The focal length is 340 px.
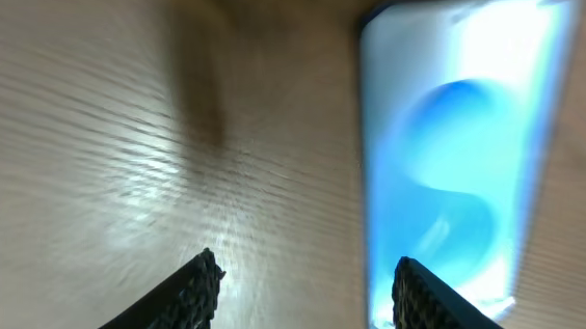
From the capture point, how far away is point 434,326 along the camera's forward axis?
0.063 m

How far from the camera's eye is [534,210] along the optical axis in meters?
0.143

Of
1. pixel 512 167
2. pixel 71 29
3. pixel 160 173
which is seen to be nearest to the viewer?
pixel 71 29

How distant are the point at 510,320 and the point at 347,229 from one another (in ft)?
0.393

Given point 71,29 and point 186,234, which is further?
point 186,234

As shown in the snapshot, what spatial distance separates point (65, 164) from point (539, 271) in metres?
0.206

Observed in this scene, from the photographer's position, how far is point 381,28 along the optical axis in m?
0.100

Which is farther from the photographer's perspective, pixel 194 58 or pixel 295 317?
pixel 295 317

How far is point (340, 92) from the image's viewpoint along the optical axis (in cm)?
10.7

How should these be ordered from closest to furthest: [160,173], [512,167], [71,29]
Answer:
[71,29], [160,173], [512,167]

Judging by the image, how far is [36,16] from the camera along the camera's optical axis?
0.281ft

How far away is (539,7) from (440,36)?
35 mm

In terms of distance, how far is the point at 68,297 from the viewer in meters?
0.123

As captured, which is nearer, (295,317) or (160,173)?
(160,173)

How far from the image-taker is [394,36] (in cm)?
10.2

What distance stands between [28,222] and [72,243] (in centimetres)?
1.4

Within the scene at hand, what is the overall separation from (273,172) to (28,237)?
0.081m

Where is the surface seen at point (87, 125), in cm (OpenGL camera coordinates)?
(-5.9, 1.1, -9.9)

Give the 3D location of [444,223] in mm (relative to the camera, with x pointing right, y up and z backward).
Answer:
(63, -25, -137)

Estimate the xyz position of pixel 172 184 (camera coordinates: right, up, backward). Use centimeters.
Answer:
(-3.9, -0.6, -11.1)

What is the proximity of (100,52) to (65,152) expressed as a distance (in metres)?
0.032

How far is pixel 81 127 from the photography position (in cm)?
9.9

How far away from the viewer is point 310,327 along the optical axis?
15.1cm
